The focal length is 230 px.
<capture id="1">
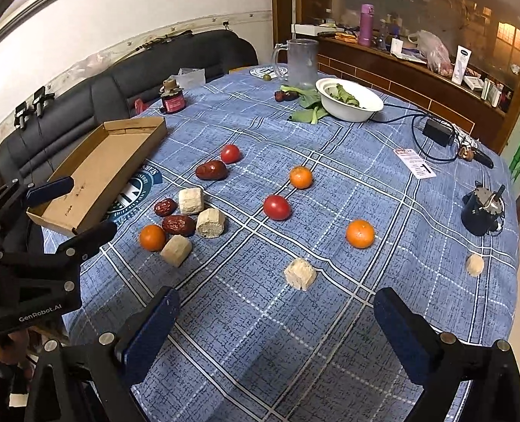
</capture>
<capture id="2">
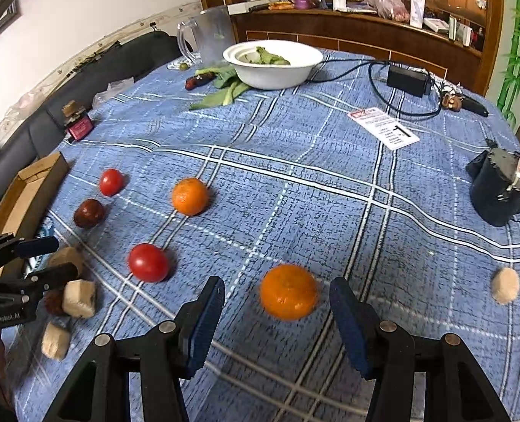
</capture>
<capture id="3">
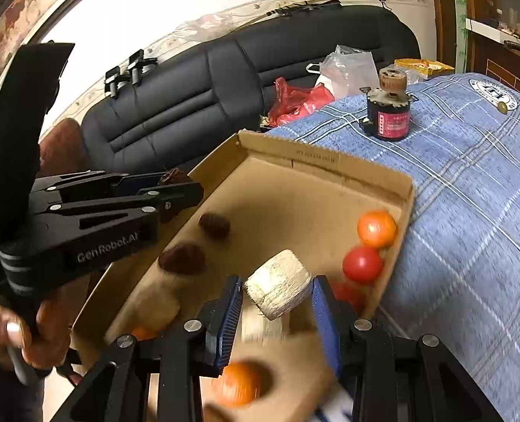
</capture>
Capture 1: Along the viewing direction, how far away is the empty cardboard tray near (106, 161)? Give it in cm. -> 41.2 centimeters.
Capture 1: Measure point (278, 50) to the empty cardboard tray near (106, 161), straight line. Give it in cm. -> 48.9 centimeters.
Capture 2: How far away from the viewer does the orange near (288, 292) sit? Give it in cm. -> 12.3 centimeters.
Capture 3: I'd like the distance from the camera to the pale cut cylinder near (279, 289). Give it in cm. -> 10.7 centimeters.
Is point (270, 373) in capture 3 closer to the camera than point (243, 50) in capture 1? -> Yep.
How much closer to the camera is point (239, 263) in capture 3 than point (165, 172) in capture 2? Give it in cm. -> 3.4 centimeters.
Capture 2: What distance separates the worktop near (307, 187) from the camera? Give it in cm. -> 19.5 centimeters.
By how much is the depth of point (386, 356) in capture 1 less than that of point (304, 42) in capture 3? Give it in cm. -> 64.5 centimeters.
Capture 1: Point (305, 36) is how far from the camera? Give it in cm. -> 105.6 centimeters.
